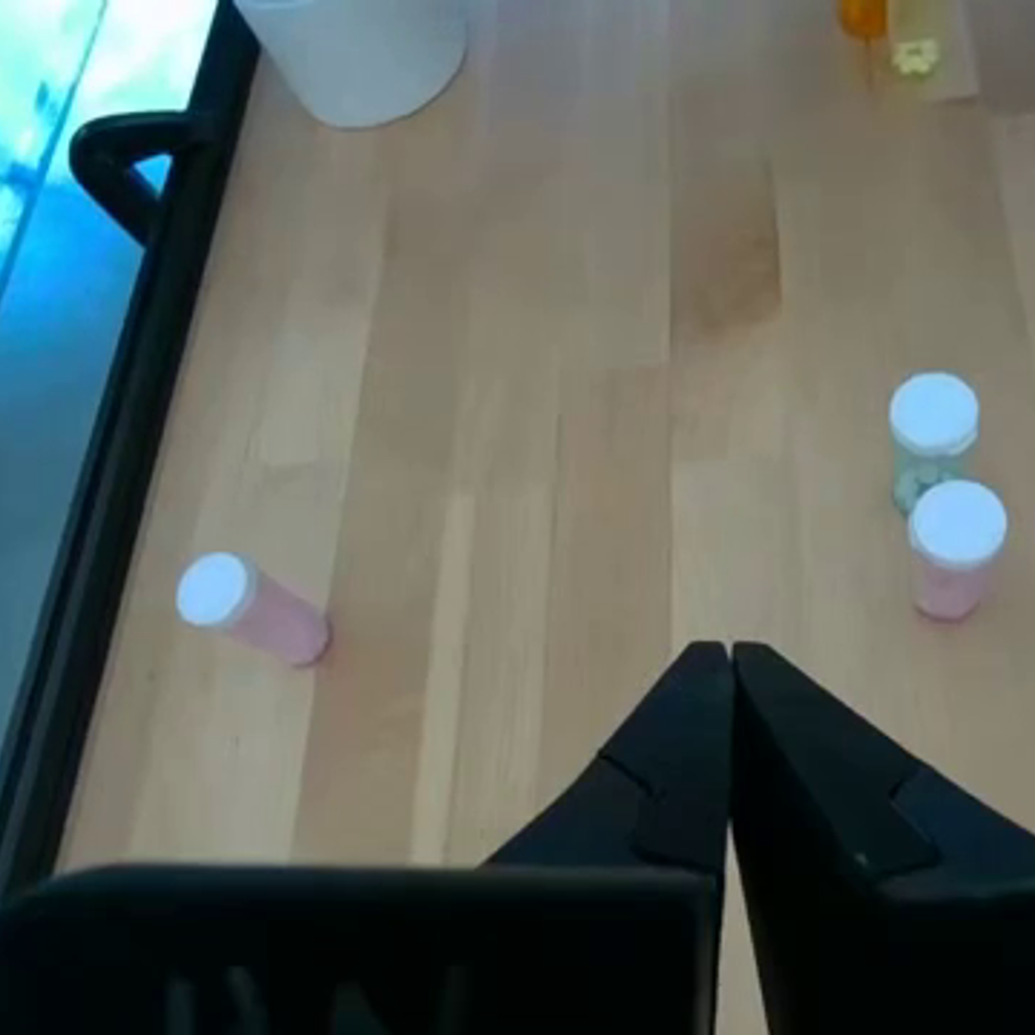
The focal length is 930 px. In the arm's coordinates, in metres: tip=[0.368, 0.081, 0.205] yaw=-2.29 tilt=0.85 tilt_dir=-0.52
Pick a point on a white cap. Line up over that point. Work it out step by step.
White cap: at (958, 518)
Spot straight below the gripper: (824, 891)
Error right in the image ≈ 0.050 m
Error up in the image ≈ 0.093 m
Image right, in the arm's axes = (cos(yaw), sin(yaw)) = (cos(-2.29), sin(-2.29)) = (-0.659, -0.752)
Image up, in the arm's axes = (-sin(yaw), cos(yaw)) = (0.752, -0.659)
Move = error right × image right + error up × image up = 0.050 × (-0.659, -0.752) + 0.093 × (0.752, -0.659) = (0.037, -0.099) m
Goal = tip + move = (0.368, 0.081) + (0.037, -0.099) = (0.405, -0.018) m
Length of the move = √(0.037² + (-0.099)²) = 0.106 m
Lined up to begin with (within 0.02 m)? 0.106 ≥ 0.02, so no
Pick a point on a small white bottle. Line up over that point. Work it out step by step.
Small white bottle: at (932, 401)
Spot straight below the gripper: (824, 891)
Error right in the image ≈ 0.048 m
Error up in the image ≈ 0.133 m
Image right, in the arm's axes = (cos(yaw), sin(yaw)) = (cos(-2.29), sin(-2.29)) = (-0.659, -0.752)
Image up, in the arm's axes = (-sin(yaw), cos(yaw)) = (0.752, -0.659)
Move = error right × image right + error up × image up = 0.048 × (-0.659, -0.752) + 0.133 × (0.752, -0.659) = (0.068, -0.124) m
Goal = tip + move = (0.368, 0.081) + (0.068, -0.124) = (0.436, -0.043) m
Length of the move = √(0.068² + (-0.124)²) = 0.141 m
Lined up to begin with (within 0.02 m)? 0.141 ≥ 0.02, so no
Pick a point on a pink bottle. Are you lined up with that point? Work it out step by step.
Pink bottle: at (228, 599)
Spot straight below the gripper: (824, 891)
Error right in the image ≈ -0.187 m
Error up in the image ≈ 0.089 m
Image right, in the arm's axes = (cos(yaw), sin(yaw)) = (cos(-2.29), sin(-2.29)) = (-0.659, -0.752)
Image up, in the arm's axes = (-sin(yaw), cos(yaw)) = (0.752, -0.659)
Move = error right × image right + error up × image up = -0.187 × (-0.659, -0.752) + 0.089 × (0.752, -0.659) = (0.190, 0.082) m
Goal = tip + move = (0.368, 0.081) + (0.190, 0.082) = (0.558, 0.163) m
Length of the move = √(0.190² + 0.082²) = 0.207 m
Lined up (within 0.02 m)? 0.207 ≥ 0.02, so no
